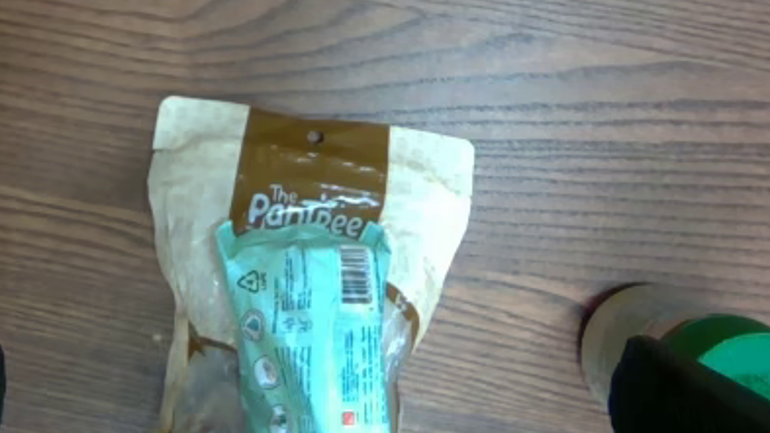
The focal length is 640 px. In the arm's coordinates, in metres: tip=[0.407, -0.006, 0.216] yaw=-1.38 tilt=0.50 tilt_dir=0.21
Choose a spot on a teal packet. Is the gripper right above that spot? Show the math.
Teal packet: at (304, 273)
Spot straight below the gripper: (300, 235)
Offset right in the image: about 0.001 m
Offset up in the image: about -0.015 m
Image right, in the arm's axes = (cos(yaw), sin(yaw)) = (cos(-1.38), sin(-1.38)) = (0.190, -0.982)
Image up, in the arm's axes = (-sin(yaw), cos(yaw)) = (0.982, 0.190)
Move = offset right * image right + offset up * image up = 0.001 * (0.190, -0.982) + (-0.015) * (0.982, 0.190) = (-0.015, -0.004) m
Goal = tip + move = (0.407, -0.006) + (-0.015, -0.004) = (0.392, -0.010) m
Length of the move = sqrt((-0.015)^2 + (-0.004)^2) = 0.016 m
Lined up (within 0.02 m)? 0.016 < 0.02, so yes
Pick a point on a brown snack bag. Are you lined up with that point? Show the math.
Brown snack bag: at (265, 169)
Spot straight below the gripper: (300, 235)
Offset right in the image: about -0.017 m
Offset up in the image: about 0.029 m
Image right, in the arm's axes = (cos(yaw), sin(yaw)) = (cos(-1.38), sin(-1.38)) = (0.190, -0.982)
Image up, in the arm's axes = (-sin(yaw), cos(yaw)) = (0.982, 0.190)
Move = offset right * image right + offset up * image up = -0.017 * (0.190, -0.982) + 0.029 * (0.982, 0.190) = (0.025, 0.022) m
Goal = tip + move = (0.407, -0.006) + (0.025, 0.022) = (0.432, 0.016) m
Length of the move = sqrt(0.025^2 + 0.022^2) = 0.033 m
Lined up (within 0.02 m)? 0.033 >= 0.02, so no
